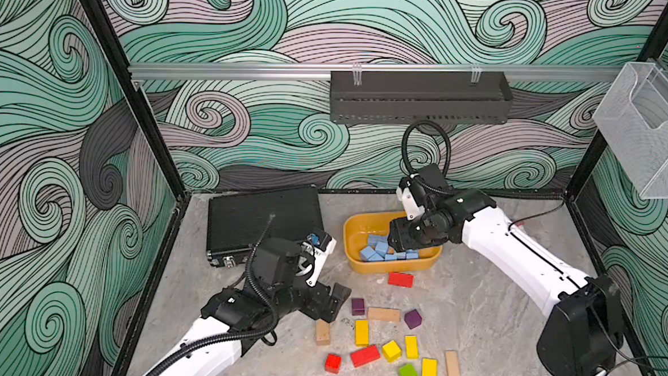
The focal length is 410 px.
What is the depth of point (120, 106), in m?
0.98
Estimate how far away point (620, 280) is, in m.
1.06
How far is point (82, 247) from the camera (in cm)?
84.8
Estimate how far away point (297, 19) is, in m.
0.90
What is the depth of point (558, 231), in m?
1.15
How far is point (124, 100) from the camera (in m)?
1.00
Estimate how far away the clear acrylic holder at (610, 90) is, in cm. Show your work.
Real size ≈ 14.4 cm
Edges: (592, 117), (629, 62)
Size in the image = sqrt((629 - 592)^2 + (117 - 62)^2) = 66 px
Depth = focal length * real size / size in the image = 410 * 14.4 / 66 = 89.5 cm
